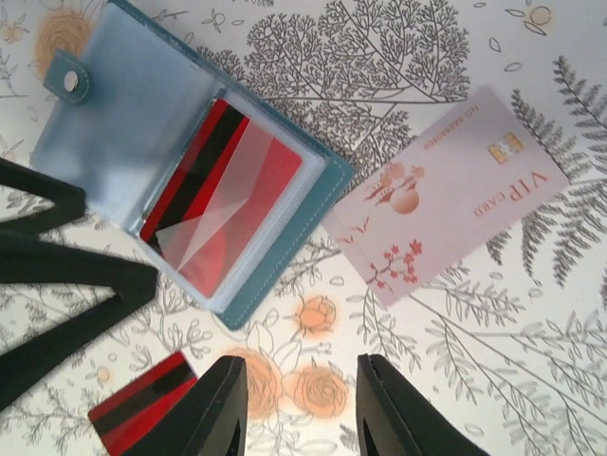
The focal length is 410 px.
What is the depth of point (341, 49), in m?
0.190
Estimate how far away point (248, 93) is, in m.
0.204
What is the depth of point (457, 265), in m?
0.182
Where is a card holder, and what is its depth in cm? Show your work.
Position in the image: (194, 166)
Opposite edges: (50, 68), (295, 251)
Size in pixels = √((295 − 50)² + (251 − 68)²) = 306 px
Real size ≈ 15.9 cm
Distance = focal length × real size ÷ size in pixels = 410 × 15.9 ÷ 306 = 21.3 cm
